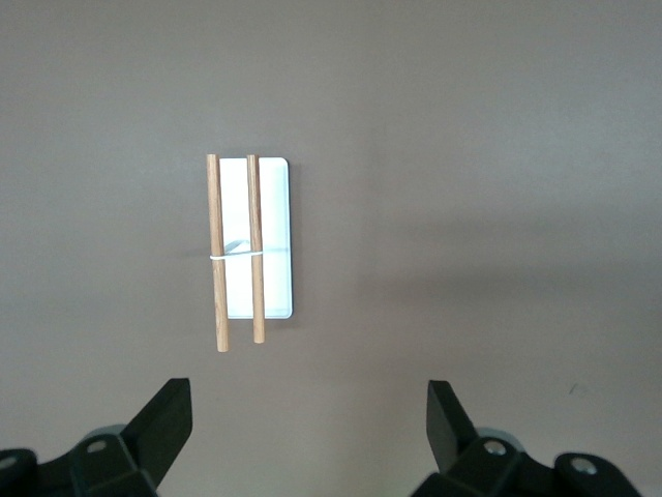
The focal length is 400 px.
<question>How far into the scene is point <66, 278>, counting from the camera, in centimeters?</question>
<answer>Around 61.7 cm.</answer>
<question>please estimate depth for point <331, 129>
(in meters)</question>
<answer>Its depth is about 0.577 m.</answer>
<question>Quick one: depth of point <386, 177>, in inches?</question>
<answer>About 23.1 in from the camera.</answer>
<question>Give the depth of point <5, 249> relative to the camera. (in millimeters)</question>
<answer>It's 610 mm away.</answer>
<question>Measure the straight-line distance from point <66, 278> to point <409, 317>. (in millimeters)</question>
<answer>They're about 534 mm apart.</answer>
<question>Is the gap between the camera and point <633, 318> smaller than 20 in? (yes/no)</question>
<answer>No</answer>
